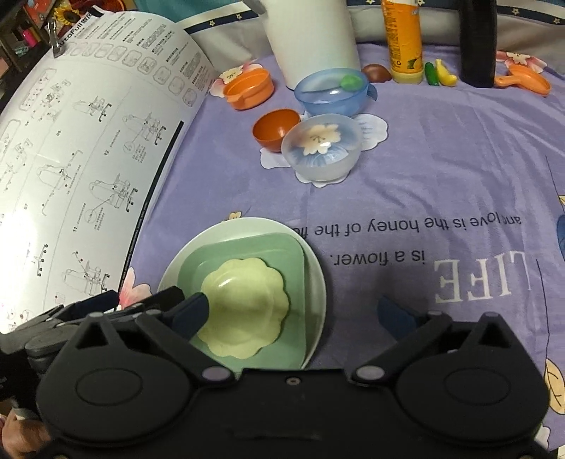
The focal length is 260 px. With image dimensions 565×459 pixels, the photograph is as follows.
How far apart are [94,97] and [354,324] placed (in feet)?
1.727

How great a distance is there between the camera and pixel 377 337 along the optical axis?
19.3cm

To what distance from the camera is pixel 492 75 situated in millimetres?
269

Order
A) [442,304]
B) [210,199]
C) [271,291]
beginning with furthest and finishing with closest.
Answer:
[210,199] > [271,291] > [442,304]

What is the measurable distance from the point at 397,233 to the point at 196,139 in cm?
36.3

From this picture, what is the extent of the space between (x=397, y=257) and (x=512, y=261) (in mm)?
116

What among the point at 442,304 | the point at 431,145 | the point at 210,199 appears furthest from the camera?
the point at 210,199

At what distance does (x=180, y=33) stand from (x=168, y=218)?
44.7 cm

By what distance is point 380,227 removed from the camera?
24.0 cm

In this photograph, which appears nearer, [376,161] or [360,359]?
[360,359]

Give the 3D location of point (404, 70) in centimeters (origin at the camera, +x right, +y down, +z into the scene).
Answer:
(17.1, -24.8, 31.6)

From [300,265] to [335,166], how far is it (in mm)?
106

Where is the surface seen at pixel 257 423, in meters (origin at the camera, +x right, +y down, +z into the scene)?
(-0.007, 0.037, 0.041)

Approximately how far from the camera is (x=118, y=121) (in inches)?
14.00

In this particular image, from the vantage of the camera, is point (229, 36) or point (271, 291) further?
point (229, 36)

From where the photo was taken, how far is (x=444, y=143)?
0.265 metres

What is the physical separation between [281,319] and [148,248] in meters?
0.236

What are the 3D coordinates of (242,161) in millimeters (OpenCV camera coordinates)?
(-70, -100, 352)

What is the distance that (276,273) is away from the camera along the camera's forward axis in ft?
0.776

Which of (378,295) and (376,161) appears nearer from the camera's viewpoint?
(378,295)

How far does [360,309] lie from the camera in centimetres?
20.9

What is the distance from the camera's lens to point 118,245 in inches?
14.27

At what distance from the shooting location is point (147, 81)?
0.386m
